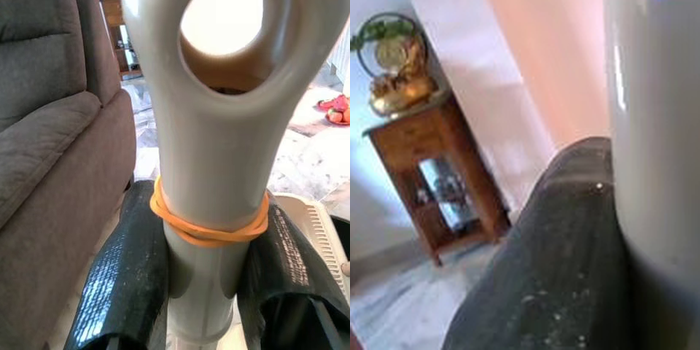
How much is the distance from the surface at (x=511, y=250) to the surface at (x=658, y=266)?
0.6 inches
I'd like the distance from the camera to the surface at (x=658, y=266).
2.5 inches
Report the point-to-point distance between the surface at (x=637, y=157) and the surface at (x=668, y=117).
0.2 inches
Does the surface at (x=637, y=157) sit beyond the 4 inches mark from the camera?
no
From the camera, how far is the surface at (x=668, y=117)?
2.3 inches
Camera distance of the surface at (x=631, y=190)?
2.5 inches
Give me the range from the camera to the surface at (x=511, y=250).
2.7 inches
